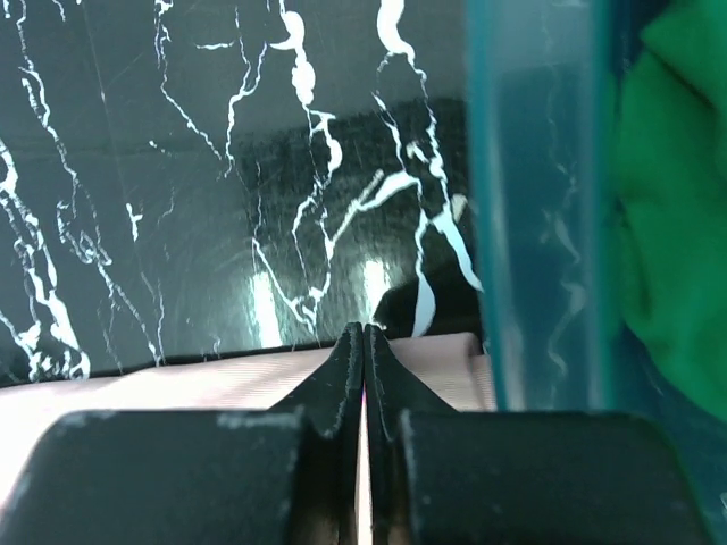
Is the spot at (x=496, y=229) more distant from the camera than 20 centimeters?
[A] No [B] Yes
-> A
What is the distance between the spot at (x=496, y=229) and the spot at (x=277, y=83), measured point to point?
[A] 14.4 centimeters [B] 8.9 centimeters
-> B
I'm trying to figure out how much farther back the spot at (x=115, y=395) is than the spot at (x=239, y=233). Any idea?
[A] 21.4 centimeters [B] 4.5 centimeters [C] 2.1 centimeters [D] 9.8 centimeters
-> B
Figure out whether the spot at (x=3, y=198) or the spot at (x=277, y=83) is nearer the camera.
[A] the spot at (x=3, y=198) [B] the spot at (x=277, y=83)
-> B
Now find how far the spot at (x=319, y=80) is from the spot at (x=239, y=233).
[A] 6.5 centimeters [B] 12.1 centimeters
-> A
